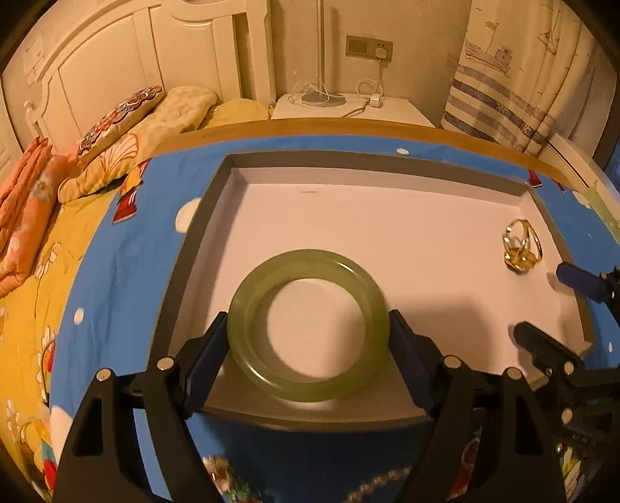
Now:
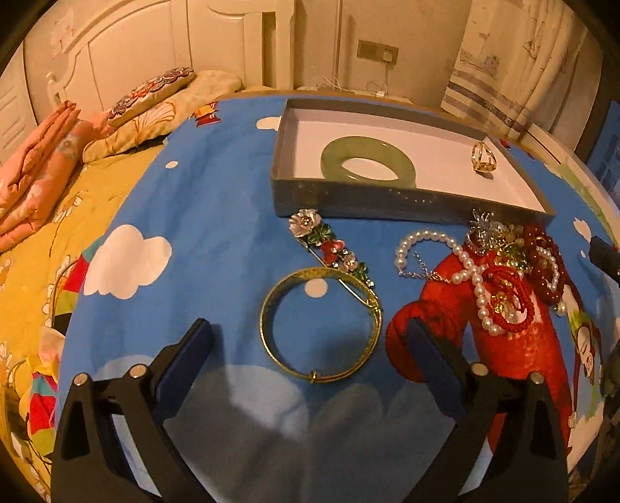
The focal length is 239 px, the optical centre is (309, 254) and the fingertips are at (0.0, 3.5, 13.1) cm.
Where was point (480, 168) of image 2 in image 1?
[515, 264]
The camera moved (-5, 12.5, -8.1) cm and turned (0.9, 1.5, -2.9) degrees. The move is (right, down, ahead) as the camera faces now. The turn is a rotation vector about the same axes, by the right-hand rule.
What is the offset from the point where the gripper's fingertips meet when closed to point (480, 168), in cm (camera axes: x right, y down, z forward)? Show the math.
In image 1: (515, 264)
Lens distortion: too large to triangulate
Depth by eye ≈ 21.6 cm
Right of the camera ≈ 20.3 cm
Down from the camera ≈ -10.2 cm
From the fingertips = (right, down, depth) - fingertips = (20.3, -10.2, 21.6) - (0.0, 3.5, 13.1) = (20.3, -13.7, 8.5) cm
Would closing now pinch that exact spot? no
